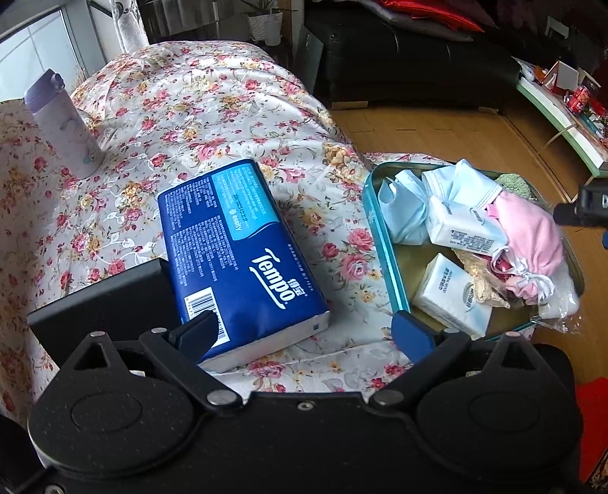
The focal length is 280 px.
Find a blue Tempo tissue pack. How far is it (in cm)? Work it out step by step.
Pixel: (239, 251)
Endpoints: (175, 291), (293, 237)
Size in pixels = √((293 − 175)² + (291 − 237)²) = 130 px
True size ≈ 9.2 cm
Distance = focal length × true size / size in pixels = 280 × 9.2 / 130 = 19.8 cm
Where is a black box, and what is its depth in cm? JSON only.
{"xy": [103, 300], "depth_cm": 17.6}
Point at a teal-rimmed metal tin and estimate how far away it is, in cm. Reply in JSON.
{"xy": [374, 224], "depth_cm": 25.5}
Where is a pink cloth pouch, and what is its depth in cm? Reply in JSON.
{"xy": [532, 236], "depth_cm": 19.4}
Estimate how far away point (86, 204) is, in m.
0.30
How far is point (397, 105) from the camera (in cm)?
107.2
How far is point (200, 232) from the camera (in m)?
0.20
